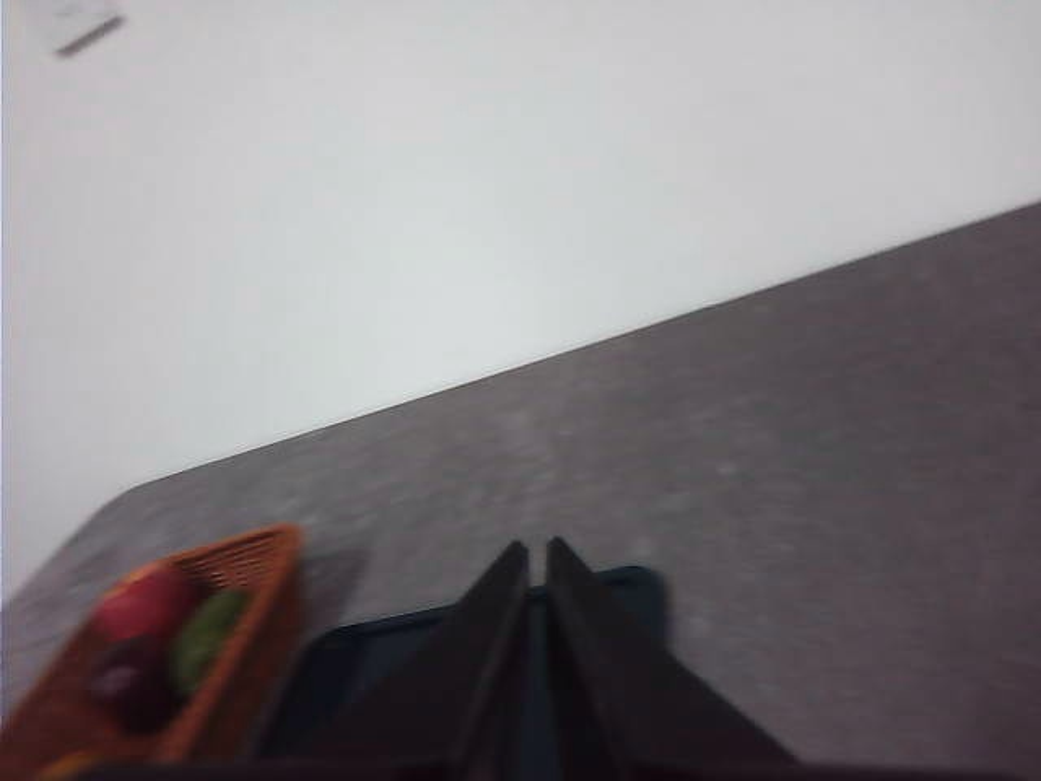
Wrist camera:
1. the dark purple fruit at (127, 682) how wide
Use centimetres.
6.2 centimetres
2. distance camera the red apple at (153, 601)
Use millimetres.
558 millimetres
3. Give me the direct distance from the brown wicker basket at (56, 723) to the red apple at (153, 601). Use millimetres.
100 millimetres
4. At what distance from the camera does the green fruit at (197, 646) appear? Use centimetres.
50.1 centimetres
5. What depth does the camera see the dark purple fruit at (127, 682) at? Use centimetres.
49.6 centimetres
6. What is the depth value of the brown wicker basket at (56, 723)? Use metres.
0.520 metres
